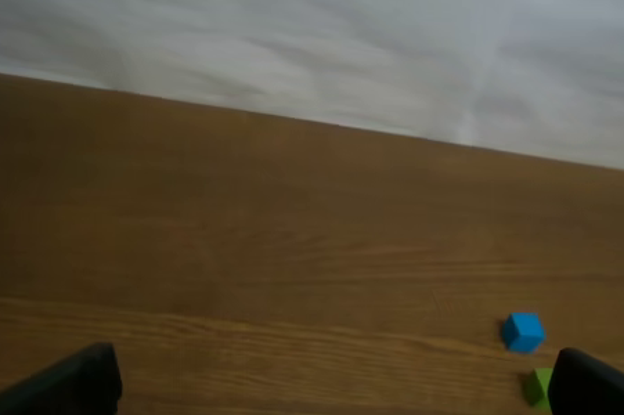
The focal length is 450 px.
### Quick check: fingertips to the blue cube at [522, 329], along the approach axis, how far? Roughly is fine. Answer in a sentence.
The approach depth from the fingertips to the blue cube at [522, 329] is about 10 in.

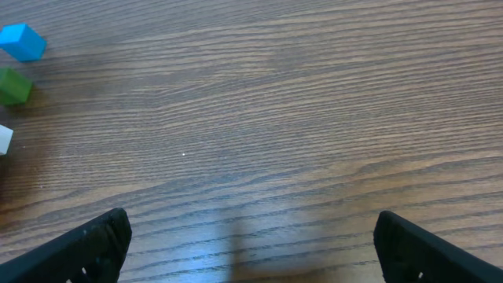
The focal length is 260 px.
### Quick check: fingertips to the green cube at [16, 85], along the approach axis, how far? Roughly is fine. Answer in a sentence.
The approach depth from the fingertips to the green cube at [16, 85] is about 7 in.

